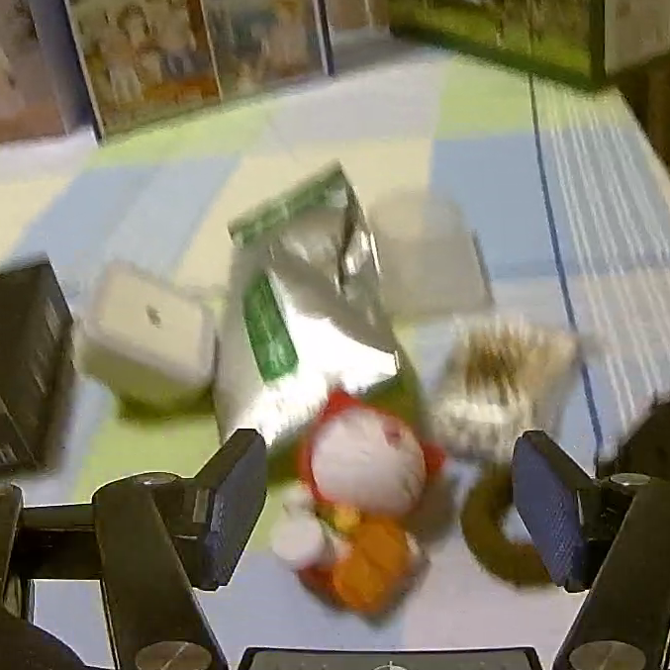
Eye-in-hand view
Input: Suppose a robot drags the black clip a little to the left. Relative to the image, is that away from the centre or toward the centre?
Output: toward the centre
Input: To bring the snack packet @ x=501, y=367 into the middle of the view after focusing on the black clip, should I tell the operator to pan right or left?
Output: left
